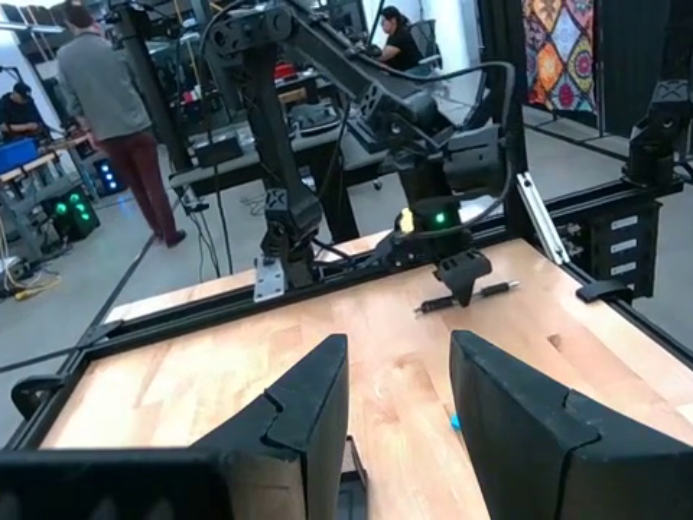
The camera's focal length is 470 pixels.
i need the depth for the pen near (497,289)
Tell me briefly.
From the lens, the pen near (497,289) is about 62.8 centimetres away.
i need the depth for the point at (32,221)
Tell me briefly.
From the lens, the point at (32,221) is about 416.2 centimetres away.
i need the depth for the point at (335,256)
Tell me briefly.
From the lens, the point at (335,256) is about 84.5 centimetres away.
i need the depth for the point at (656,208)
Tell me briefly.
From the lens, the point at (656,208) is about 74.1 centimetres away.
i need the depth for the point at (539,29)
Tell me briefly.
From the lens, the point at (539,29) is about 368.5 centimetres away.
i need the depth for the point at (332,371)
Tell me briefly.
From the lens, the point at (332,371) is about 8.2 centimetres away.
